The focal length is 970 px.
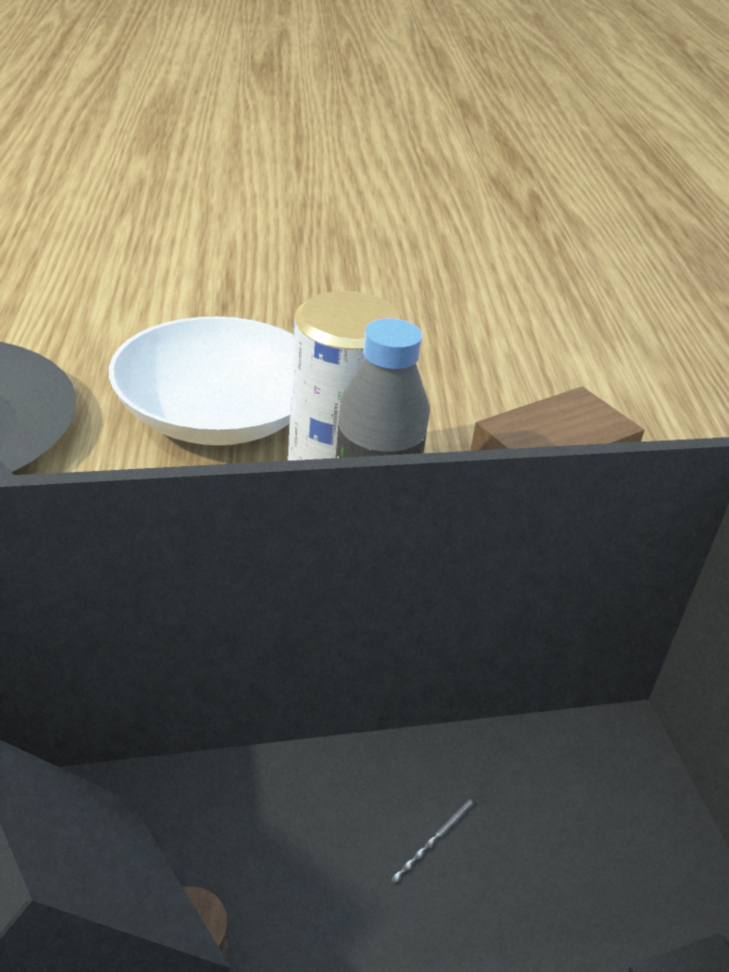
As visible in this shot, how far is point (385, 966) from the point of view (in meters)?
0.39

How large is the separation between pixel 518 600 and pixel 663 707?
11.8 centimetres

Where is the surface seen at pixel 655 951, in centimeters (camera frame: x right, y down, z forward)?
(12.2, 19.5, 40.8)

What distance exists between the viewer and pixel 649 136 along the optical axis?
1278mm

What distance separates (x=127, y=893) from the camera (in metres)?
0.31

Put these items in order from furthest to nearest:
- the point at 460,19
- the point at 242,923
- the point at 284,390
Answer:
the point at 460,19 > the point at 284,390 > the point at 242,923

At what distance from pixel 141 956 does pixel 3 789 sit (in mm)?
68

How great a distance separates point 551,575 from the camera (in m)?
0.44

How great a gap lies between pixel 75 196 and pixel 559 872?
80.0 cm

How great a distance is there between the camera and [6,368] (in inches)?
27.39

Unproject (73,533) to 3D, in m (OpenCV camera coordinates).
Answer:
(-0.111, 0.018, 0.369)

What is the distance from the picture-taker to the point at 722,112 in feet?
4.57

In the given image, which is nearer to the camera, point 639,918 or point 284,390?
point 639,918

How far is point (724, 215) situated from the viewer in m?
1.08

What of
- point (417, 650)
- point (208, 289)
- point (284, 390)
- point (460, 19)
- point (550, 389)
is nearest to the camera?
point (417, 650)

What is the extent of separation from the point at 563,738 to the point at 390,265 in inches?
21.24

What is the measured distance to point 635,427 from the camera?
0.62 metres

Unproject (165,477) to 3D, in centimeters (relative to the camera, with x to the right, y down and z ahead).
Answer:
(-7.4, -0.3, 36.2)

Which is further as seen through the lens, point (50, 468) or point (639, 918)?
point (50, 468)

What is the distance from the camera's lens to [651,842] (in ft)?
1.47

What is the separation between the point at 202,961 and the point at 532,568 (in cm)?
21.0

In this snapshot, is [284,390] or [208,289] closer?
[284,390]

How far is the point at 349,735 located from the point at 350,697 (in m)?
0.03
